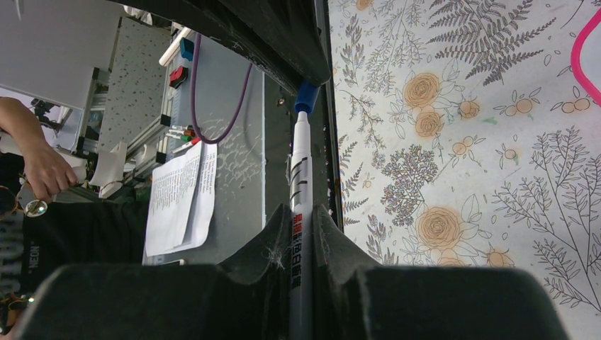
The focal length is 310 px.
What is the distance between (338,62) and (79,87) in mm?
2144

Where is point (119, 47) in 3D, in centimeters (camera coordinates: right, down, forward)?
(-127.7, -87.8, 210.5)

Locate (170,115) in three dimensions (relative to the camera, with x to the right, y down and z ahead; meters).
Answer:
(-0.355, -0.156, 0.815)

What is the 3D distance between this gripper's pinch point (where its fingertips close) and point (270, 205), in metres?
0.309

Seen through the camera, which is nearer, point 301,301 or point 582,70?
point 301,301

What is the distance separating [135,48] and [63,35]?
16.13 inches

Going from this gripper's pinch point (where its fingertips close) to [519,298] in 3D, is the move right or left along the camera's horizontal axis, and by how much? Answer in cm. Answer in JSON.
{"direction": "right", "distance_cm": 2.3}

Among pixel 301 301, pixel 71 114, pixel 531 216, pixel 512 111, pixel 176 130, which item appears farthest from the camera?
pixel 71 114

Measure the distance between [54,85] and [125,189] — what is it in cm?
147.5

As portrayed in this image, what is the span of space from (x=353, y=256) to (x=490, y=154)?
24.3 cm

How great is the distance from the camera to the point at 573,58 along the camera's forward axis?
0.218m

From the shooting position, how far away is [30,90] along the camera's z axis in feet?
5.841

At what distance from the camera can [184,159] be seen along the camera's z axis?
0.672 meters

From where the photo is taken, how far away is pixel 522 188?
247 millimetres

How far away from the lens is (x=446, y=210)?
0.284 meters

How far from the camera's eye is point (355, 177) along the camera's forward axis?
36.3cm

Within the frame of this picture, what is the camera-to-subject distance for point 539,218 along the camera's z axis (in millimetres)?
236

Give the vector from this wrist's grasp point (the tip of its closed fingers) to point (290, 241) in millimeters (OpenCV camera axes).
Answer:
(-4, 8, -28)

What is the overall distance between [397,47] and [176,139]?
566 mm

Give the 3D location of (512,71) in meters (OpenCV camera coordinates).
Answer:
(0.187, -0.091, 0.270)

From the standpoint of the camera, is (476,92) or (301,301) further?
(476,92)

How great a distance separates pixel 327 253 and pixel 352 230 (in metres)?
0.273

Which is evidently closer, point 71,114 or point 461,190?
point 461,190

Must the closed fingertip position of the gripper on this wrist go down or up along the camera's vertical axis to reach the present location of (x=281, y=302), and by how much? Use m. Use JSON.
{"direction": "down", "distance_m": 0.020}

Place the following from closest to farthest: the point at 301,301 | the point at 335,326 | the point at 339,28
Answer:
the point at 335,326
the point at 301,301
the point at 339,28

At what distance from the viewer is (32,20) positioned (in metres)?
1.822

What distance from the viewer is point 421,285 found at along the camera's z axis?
32 millimetres
